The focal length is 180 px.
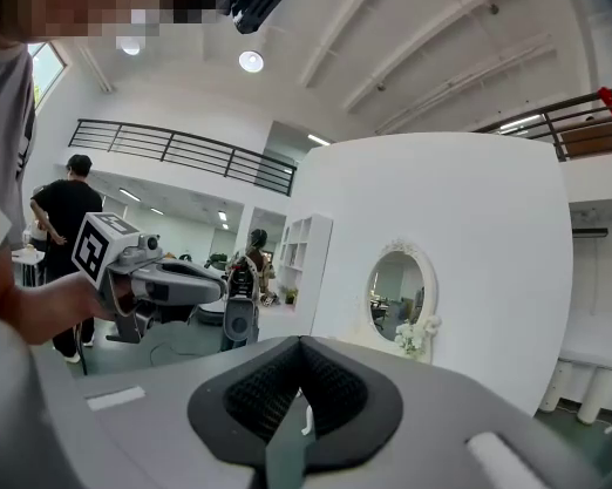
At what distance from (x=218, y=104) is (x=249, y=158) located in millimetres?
1931

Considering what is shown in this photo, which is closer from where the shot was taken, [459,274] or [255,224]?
[459,274]

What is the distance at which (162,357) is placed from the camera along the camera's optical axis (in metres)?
1.454

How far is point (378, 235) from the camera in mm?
1348

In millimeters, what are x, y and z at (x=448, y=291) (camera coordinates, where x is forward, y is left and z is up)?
(773, -745, -244)

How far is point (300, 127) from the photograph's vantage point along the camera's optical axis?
4484mm

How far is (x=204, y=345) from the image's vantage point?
2.032m

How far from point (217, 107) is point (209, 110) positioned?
24.6 cm

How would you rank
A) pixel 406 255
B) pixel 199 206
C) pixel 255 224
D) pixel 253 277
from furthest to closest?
pixel 255 224 → pixel 199 206 → pixel 253 277 → pixel 406 255

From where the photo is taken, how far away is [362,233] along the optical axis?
1.530m

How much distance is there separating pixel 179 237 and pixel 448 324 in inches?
295.73

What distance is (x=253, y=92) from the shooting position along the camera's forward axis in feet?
13.030

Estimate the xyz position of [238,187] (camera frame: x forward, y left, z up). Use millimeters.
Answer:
(3767, 1523, 1305)

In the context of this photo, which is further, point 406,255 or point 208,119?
point 208,119

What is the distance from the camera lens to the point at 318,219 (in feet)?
6.641

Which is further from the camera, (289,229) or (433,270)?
(289,229)

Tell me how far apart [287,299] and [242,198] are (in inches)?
101.40

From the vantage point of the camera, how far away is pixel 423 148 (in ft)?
3.561

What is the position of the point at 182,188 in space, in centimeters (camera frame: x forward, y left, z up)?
(333.5, 271.4, 124.4)

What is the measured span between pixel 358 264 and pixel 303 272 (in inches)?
26.46

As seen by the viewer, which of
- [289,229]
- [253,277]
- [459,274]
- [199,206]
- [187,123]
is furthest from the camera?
[199,206]

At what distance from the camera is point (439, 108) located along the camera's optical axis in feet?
12.133

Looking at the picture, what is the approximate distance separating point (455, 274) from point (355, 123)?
241.28 inches
